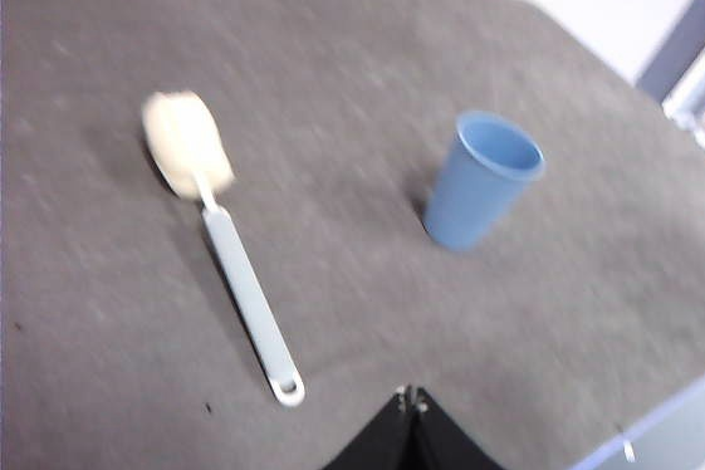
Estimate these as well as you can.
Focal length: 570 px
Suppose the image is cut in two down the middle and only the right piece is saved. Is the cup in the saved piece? Yes
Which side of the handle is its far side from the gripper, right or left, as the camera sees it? Left
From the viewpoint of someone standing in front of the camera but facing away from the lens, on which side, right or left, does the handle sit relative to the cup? Left
